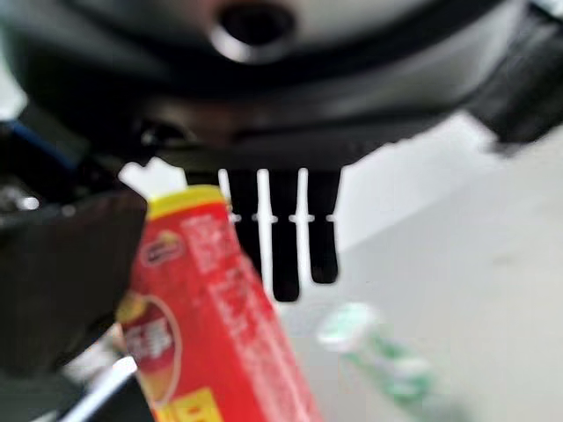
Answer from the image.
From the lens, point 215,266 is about 77 mm away.
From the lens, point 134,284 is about 71 mm away.
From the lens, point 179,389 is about 73 mm away.
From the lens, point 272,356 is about 83 mm away.
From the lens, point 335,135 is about 57 mm away.
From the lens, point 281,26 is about 43 mm away.
